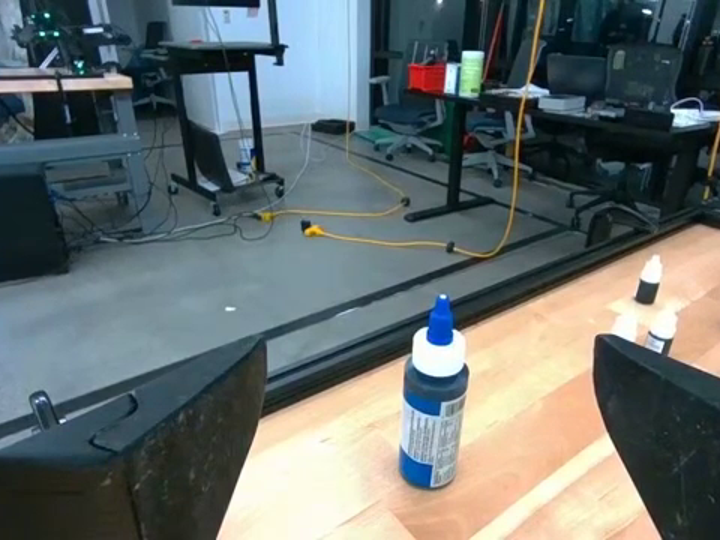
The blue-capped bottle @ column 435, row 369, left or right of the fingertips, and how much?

right: 0.013 metres

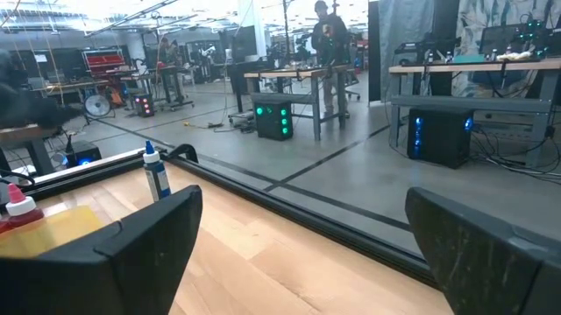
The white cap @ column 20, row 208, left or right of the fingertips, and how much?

left: 0.353 metres

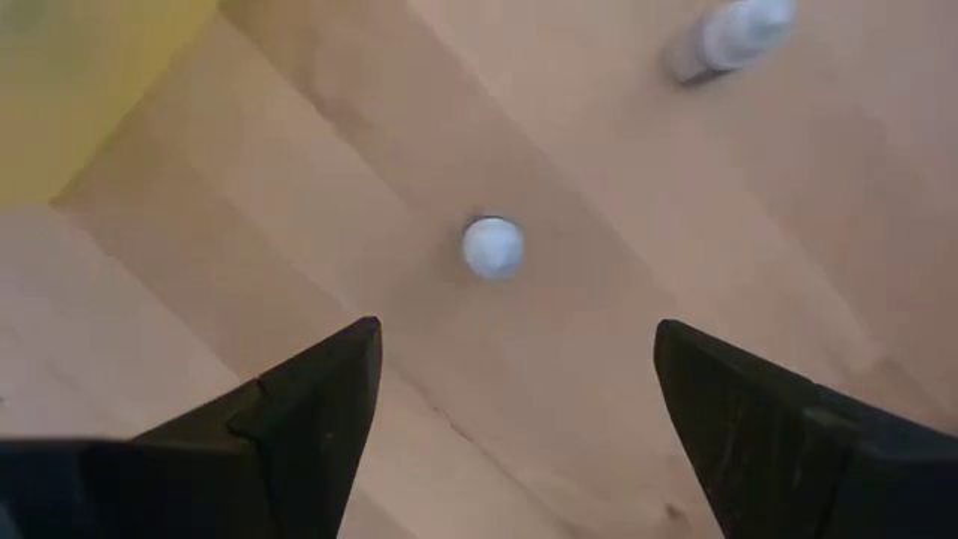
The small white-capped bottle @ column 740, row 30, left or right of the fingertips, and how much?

right: 0.062 metres

